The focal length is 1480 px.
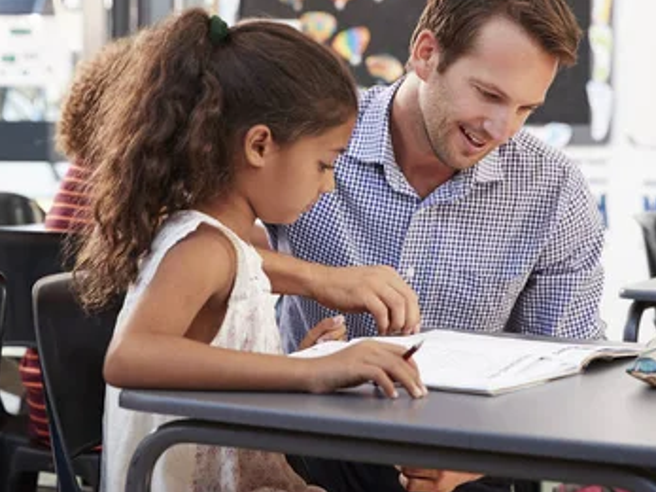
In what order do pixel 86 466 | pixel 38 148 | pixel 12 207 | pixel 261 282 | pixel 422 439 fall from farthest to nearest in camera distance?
pixel 38 148 → pixel 12 207 → pixel 86 466 → pixel 261 282 → pixel 422 439

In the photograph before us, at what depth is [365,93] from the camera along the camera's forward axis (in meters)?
2.45

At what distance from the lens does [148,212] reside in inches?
71.2

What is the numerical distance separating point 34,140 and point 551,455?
4.82m

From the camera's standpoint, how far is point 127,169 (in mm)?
1842

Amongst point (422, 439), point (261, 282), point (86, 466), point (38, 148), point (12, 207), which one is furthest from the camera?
point (38, 148)

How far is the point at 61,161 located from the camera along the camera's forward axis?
5.95m

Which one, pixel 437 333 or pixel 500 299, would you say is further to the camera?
pixel 500 299

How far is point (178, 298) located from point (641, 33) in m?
4.07

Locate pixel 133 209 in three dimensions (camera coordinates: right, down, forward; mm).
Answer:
(-236, -45, 1810)

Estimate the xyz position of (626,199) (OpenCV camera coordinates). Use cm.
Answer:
(112, -17, 548)

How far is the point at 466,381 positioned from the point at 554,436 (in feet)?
0.90

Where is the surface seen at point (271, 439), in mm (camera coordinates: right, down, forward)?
(-56, 191, 1469)

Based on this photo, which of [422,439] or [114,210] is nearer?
[422,439]

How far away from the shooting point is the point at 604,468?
1301 mm

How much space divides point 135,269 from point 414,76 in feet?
2.46

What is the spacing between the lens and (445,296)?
7.41 ft

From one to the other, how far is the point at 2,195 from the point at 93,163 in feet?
6.18

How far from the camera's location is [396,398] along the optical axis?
1.50m

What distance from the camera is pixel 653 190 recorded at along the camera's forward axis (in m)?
5.46

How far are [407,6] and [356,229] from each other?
370 cm

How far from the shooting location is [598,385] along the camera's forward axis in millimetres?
1577

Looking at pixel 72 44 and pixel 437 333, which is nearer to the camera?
pixel 437 333
